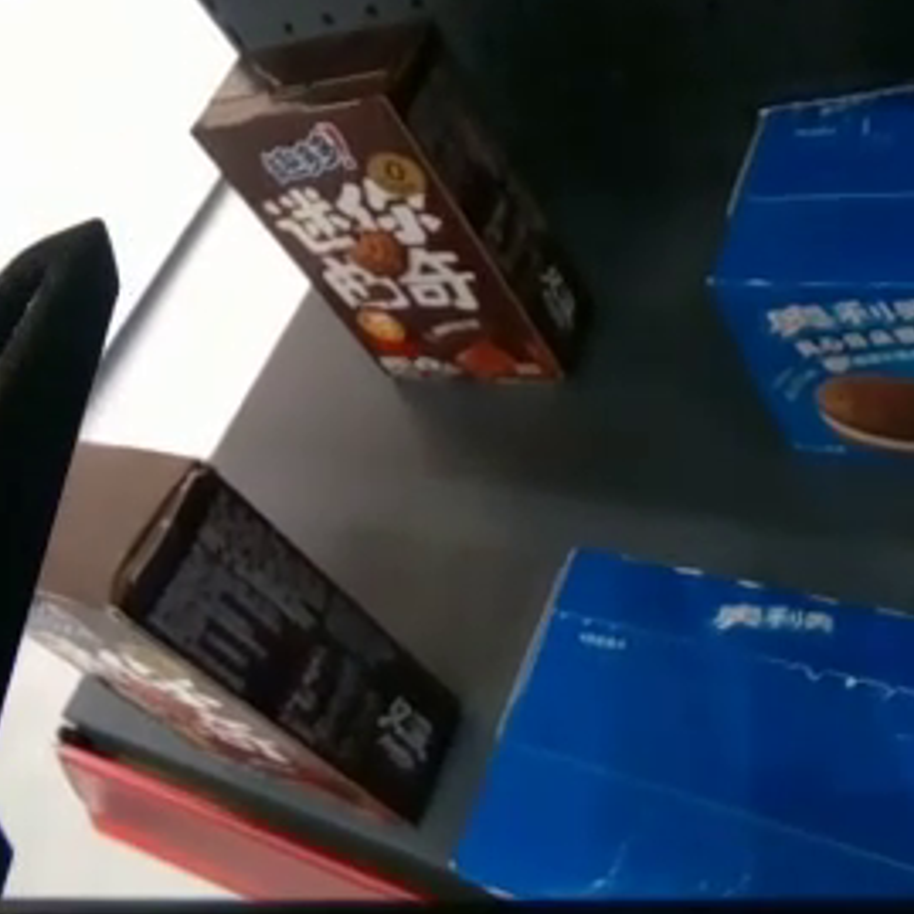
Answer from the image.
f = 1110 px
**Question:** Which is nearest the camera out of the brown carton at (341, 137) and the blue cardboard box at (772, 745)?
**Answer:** blue cardboard box

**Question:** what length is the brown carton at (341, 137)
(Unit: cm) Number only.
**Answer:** 15.1

